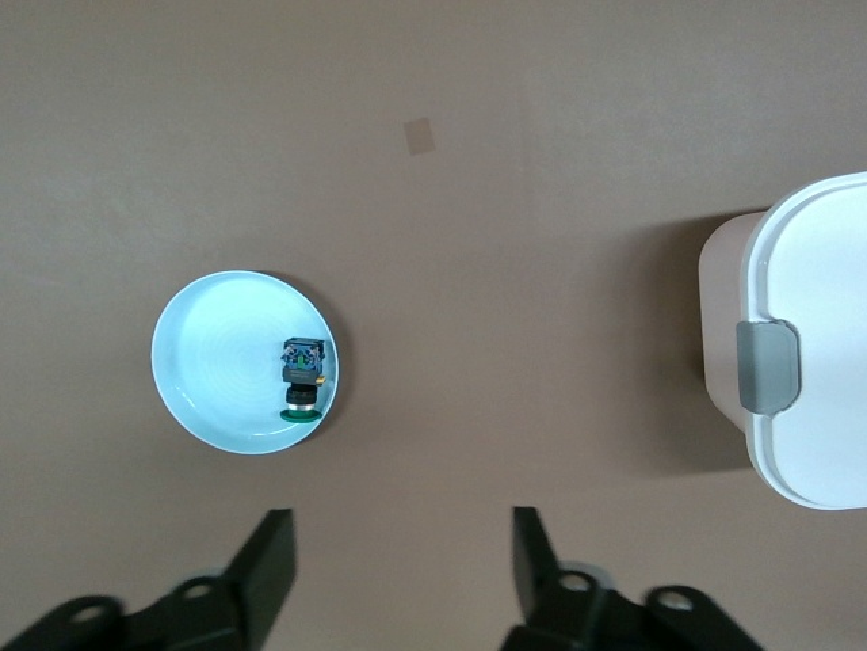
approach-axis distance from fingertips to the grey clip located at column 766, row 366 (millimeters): 197
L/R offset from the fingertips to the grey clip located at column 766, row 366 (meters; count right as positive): 0.24
